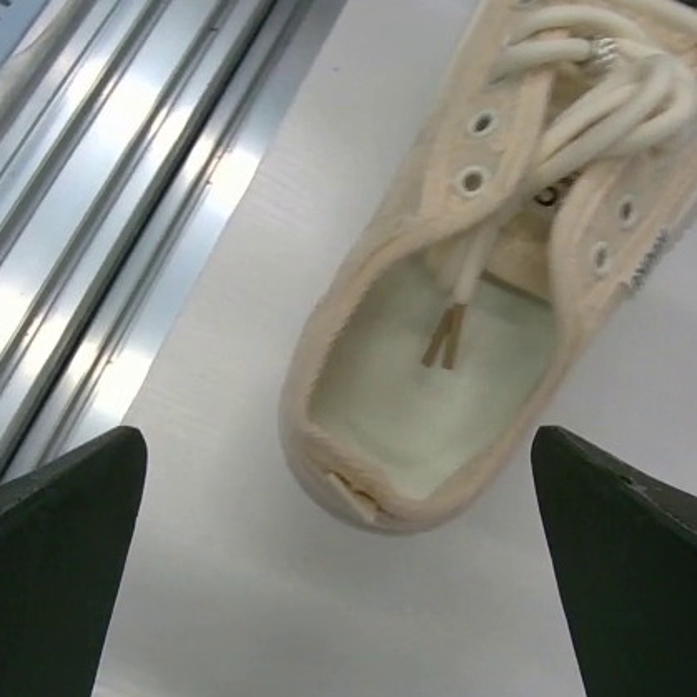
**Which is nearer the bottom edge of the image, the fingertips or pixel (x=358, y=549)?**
pixel (x=358, y=549)

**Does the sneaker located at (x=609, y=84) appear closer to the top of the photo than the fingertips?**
yes

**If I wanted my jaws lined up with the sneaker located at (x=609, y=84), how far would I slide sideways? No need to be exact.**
7 centimeters right

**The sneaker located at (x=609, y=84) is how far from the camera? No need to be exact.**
~16 centimeters

